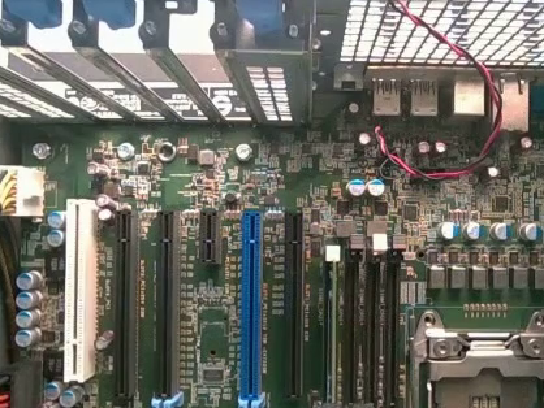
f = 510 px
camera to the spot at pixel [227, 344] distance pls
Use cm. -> 25.7 cm.
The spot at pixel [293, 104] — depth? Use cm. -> 21.6 cm.
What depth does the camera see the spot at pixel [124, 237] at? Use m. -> 0.254 m.
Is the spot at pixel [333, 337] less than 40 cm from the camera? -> Yep.
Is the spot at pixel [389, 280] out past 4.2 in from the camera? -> Yep.
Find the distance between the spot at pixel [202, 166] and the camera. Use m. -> 0.262 m.
